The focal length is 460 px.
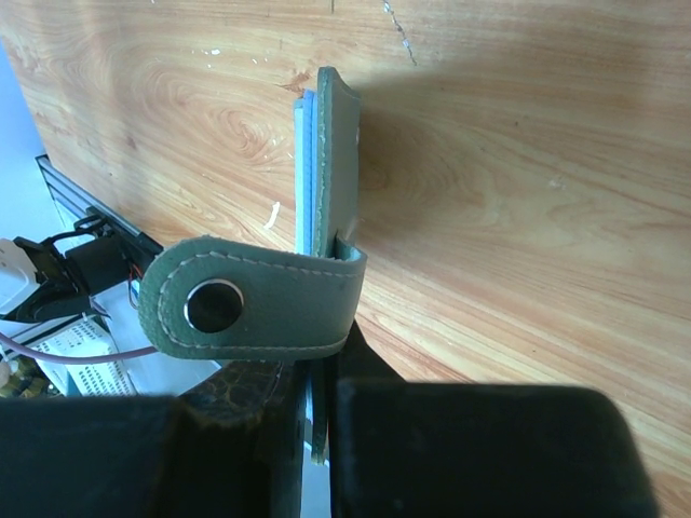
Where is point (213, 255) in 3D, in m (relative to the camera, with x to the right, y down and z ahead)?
(-0.022, -0.001, 0.078)

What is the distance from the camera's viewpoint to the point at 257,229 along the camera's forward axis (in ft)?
1.093

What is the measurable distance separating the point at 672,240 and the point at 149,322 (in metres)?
0.156

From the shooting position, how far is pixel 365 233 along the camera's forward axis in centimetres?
25.2

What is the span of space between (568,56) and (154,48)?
0.285 meters

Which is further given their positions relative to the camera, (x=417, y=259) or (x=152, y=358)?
(x=152, y=358)

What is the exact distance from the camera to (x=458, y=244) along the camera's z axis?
8.29 inches

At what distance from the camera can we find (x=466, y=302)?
0.222 m

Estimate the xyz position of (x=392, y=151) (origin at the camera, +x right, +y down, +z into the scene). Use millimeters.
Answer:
(22, -49, 213)

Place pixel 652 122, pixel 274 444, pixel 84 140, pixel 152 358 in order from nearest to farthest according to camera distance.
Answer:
pixel 274 444, pixel 652 122, pixel 84 140, pixel 152 358

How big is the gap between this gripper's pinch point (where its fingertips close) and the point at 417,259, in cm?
9.6

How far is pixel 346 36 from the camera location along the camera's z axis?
0.203 m

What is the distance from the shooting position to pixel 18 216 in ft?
2.475

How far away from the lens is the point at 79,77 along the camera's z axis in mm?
454

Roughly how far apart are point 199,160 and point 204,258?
296mm

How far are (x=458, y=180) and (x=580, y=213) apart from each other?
0.164 feet

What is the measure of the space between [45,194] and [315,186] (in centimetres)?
83.5

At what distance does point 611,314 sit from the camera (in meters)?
0.174

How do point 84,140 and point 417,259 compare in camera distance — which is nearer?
point 417,259

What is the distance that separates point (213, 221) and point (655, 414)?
0.319 metres

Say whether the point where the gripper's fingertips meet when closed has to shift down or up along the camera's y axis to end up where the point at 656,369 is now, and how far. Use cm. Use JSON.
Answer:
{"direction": "down", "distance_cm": 2.4}

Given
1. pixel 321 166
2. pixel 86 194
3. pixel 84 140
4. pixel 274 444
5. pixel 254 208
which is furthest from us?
pixel 86 194

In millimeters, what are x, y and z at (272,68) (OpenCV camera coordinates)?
(-39, -102, 246)

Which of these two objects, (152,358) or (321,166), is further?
(152,358)

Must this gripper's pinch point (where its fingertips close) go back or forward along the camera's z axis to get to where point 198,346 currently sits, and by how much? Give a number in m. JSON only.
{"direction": "back", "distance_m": 0.070}

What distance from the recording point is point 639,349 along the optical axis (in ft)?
0.565

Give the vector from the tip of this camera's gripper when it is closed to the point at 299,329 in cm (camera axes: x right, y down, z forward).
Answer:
(-0.1, -0.4, -6.1)
